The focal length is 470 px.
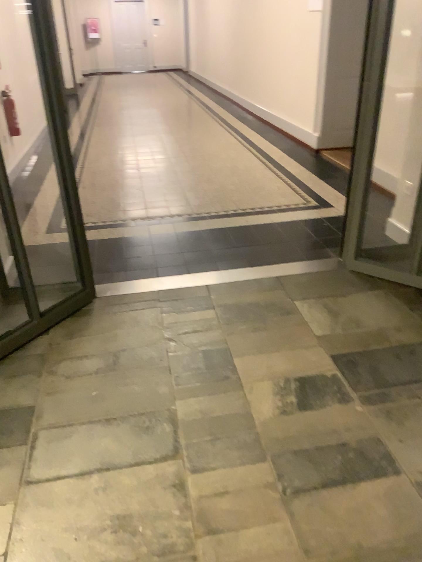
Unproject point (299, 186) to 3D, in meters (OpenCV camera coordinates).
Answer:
(0.89, -0.88, 4.66)

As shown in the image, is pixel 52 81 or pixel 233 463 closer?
pixel 233 463

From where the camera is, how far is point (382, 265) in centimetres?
300

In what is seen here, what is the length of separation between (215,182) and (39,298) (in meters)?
2.52

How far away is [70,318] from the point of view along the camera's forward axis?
2.59 metres

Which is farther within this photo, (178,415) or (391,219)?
(391,219)

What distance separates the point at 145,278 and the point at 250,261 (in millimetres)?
733

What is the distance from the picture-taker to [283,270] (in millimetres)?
3049

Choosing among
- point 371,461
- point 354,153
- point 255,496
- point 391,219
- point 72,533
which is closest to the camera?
point 72,533

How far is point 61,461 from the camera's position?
1740 millimetres

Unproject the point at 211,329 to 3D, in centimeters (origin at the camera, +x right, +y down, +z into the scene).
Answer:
(0, 29, 247)

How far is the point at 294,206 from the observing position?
4215 millimetres

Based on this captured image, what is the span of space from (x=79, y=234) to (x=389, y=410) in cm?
175

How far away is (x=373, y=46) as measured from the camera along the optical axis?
2.45 m

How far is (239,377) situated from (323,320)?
65cm

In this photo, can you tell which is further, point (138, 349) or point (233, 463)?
point (138, 349)

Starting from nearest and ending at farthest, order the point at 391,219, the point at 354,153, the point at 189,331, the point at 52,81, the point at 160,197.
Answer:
the point at 52,81, the point at 189,331, the point at 354,153, the point at 391,219, the point at 160,197

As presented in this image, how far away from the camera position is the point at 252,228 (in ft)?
12.1

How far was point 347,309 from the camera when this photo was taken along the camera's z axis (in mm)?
2578

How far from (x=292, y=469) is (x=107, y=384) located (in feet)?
2.95

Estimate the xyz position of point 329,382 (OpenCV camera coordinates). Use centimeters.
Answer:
(53, 48, 208)

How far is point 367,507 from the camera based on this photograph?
1.53m

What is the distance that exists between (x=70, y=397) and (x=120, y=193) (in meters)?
2.81
